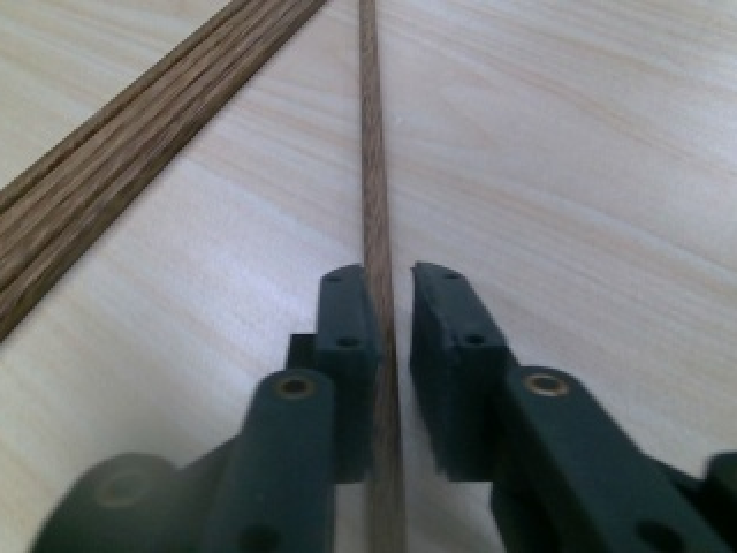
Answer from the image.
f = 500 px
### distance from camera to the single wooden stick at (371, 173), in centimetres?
13.9cm

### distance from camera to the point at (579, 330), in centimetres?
11.5cm

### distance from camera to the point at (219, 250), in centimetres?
12.8cm

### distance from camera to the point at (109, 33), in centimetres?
17.4cm

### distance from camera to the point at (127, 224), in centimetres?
13.3cm

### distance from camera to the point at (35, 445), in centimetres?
10.5cm

